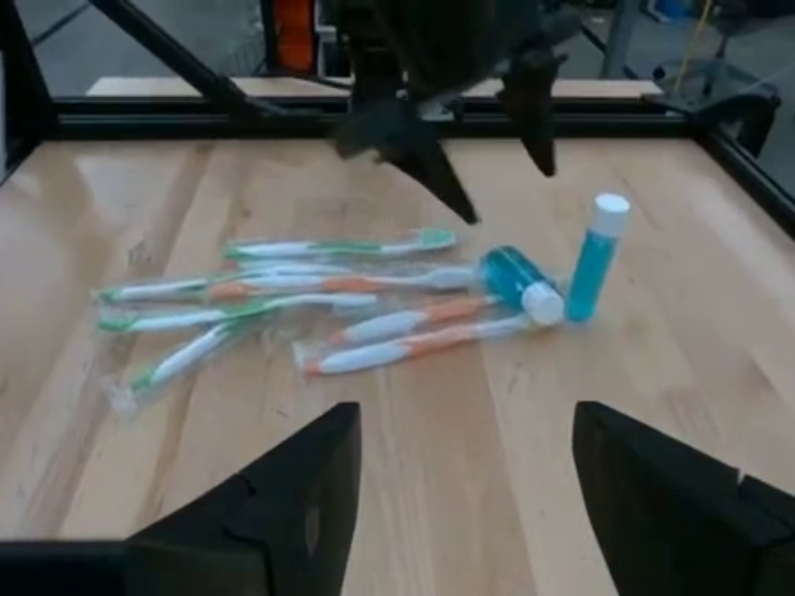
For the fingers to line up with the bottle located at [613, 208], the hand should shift 12 centimeters right.
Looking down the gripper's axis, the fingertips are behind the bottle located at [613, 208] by 27 centimeters.
